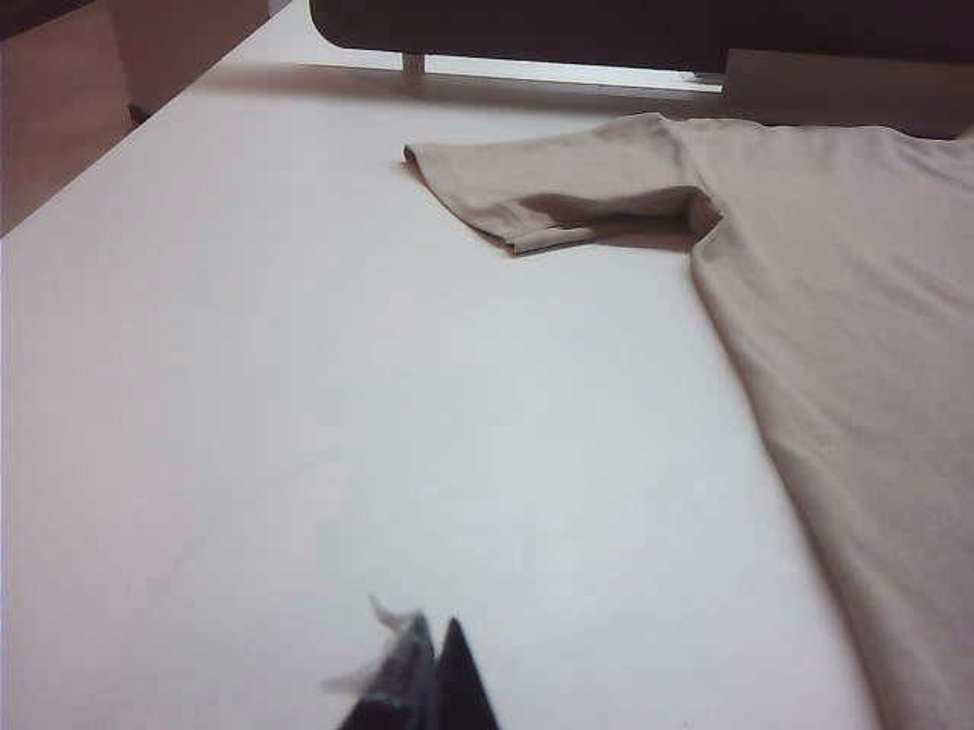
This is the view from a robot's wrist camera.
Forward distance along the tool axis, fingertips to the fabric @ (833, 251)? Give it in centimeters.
The fabric @ (833, 251) is 36.6 cm ahead.
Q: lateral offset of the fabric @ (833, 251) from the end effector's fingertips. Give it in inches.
I'd say 8.7 in right.
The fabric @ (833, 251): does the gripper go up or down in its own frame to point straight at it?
The gripper should go down.
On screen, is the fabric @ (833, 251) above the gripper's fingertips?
Yes.
